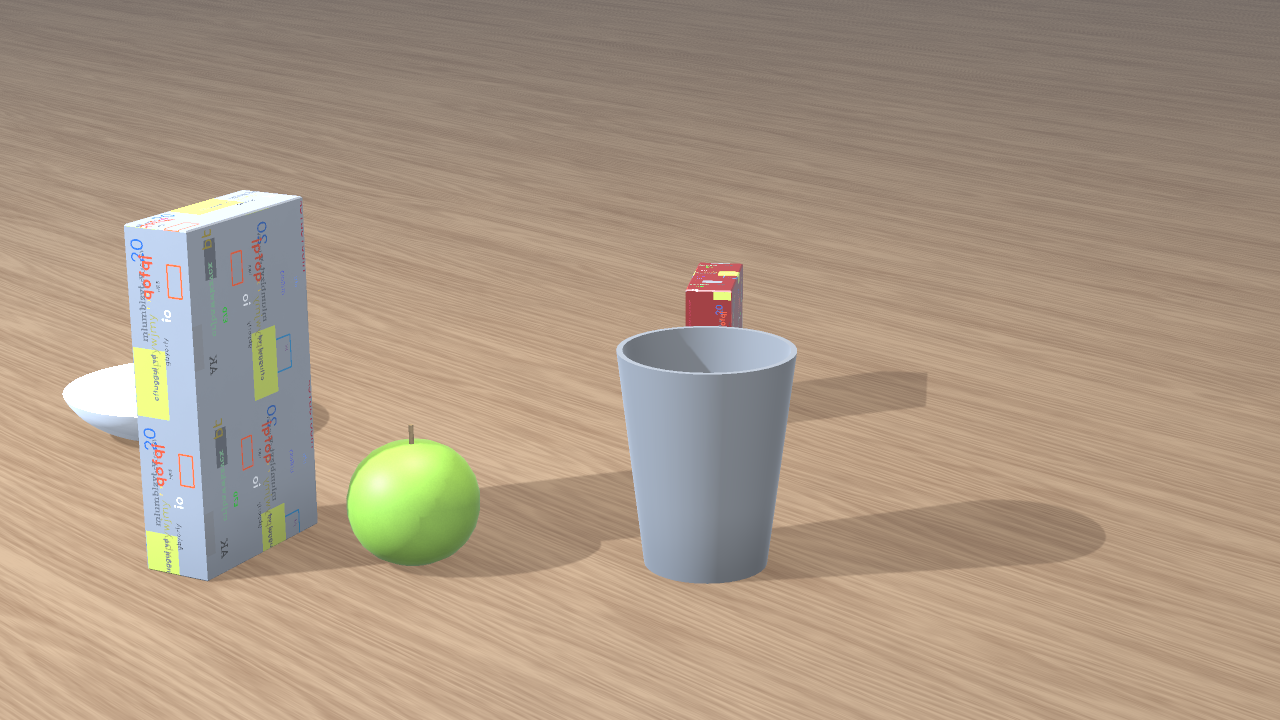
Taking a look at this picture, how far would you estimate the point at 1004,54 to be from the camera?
2944mm

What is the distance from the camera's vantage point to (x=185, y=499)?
1.085 meters

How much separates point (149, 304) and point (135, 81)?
5.733 feet

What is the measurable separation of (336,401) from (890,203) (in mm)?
752

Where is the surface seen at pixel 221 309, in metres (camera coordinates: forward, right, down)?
(1.074, -0.208, -0.025)

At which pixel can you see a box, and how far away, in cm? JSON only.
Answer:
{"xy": [222, 380], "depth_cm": 108.2}

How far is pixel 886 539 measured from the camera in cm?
114.7

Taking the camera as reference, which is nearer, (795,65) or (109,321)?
(109,321)

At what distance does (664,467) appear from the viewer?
1.069 m

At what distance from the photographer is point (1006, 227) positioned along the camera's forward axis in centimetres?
188.8

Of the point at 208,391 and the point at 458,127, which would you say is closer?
the point at 208,391

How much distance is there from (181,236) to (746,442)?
0.292 m

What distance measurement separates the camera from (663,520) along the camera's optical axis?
1082 mm

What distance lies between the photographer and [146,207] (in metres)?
1.984

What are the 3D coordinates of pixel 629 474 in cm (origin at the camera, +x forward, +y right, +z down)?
(125.1, -0.6, 6.6)

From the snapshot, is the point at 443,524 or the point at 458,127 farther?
the point at 458,127

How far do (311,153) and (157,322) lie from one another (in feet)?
3.939

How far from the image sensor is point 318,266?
5.759 ft
